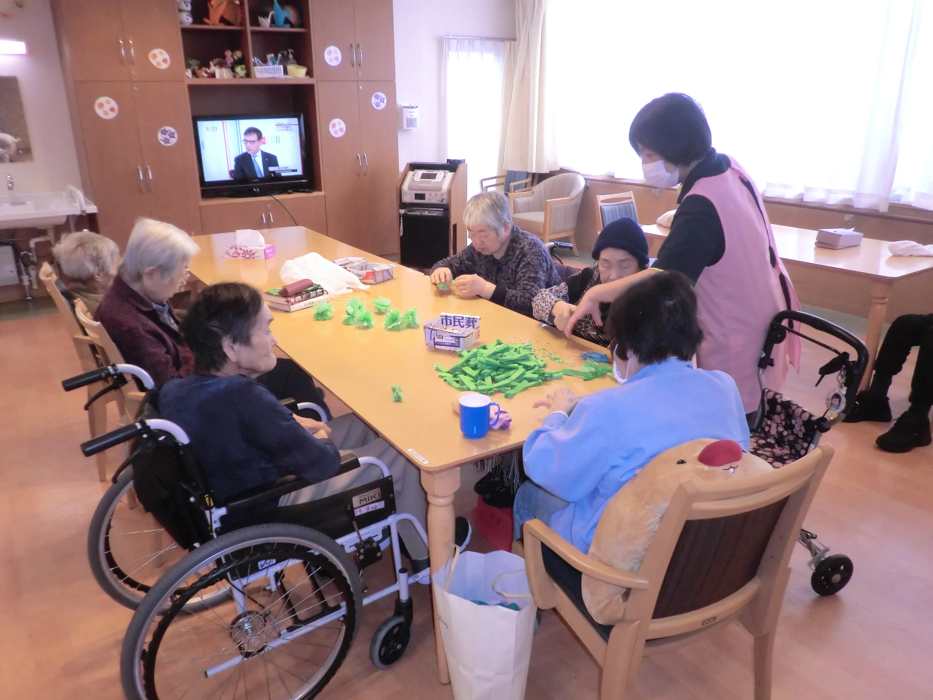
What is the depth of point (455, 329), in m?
2.276
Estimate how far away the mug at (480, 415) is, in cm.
165.9
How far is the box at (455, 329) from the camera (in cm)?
231.4
